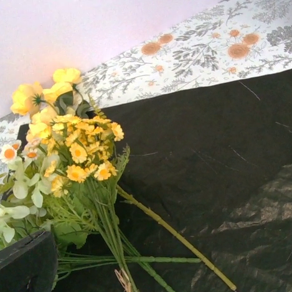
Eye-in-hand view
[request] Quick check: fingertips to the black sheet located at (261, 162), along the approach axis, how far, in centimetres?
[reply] 26.8 centimetres
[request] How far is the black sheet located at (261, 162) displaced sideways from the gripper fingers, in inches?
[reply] 4.5 inches to the right
